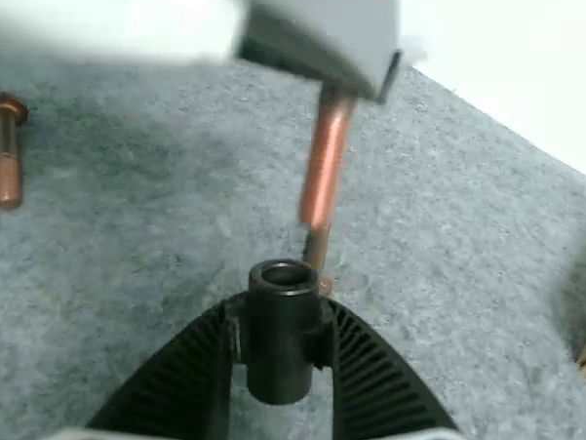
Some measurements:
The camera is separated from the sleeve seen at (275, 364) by 107 mm.
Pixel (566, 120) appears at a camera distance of 378 mm.
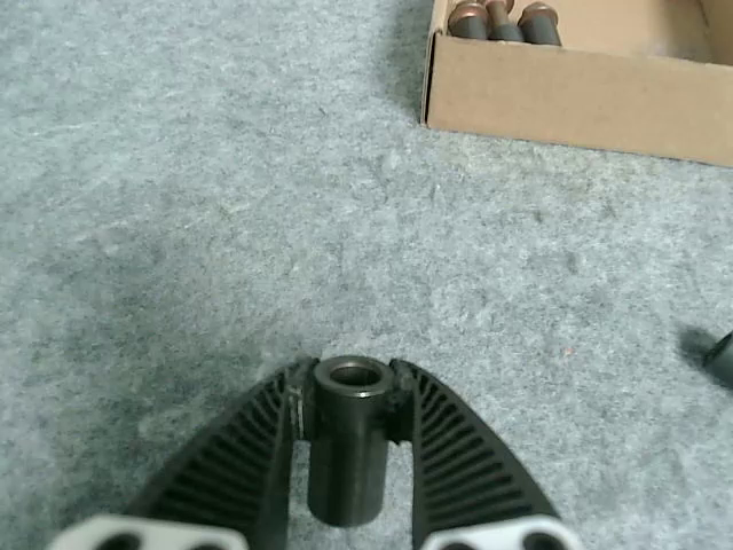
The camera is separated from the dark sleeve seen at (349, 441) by 116 mm.
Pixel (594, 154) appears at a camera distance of 238 mm.
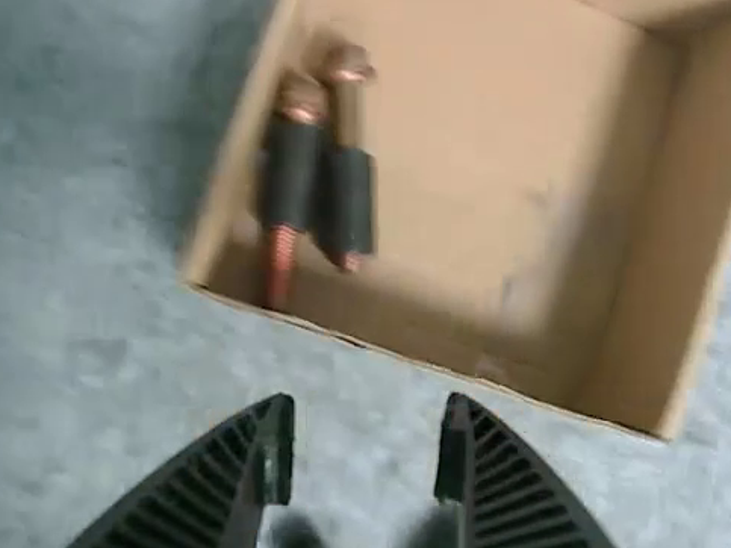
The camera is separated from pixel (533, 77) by 254 mm.
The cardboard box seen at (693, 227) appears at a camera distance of 224 mm.
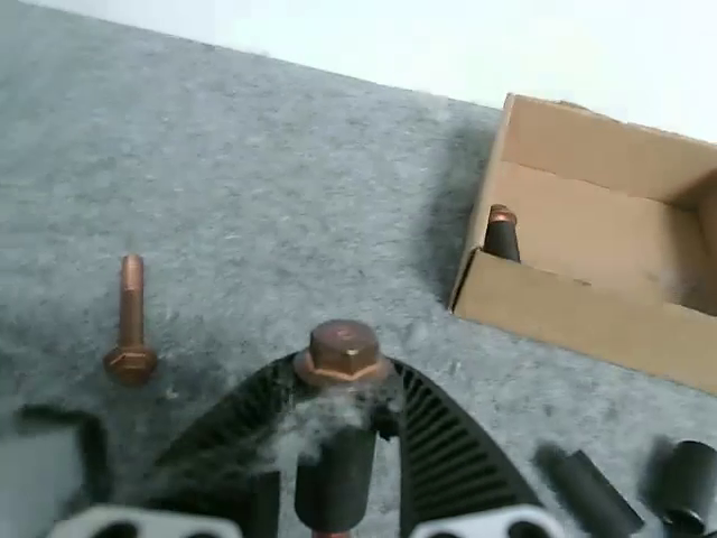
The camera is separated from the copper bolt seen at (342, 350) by 101 mm.
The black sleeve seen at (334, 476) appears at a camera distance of 107 mm.
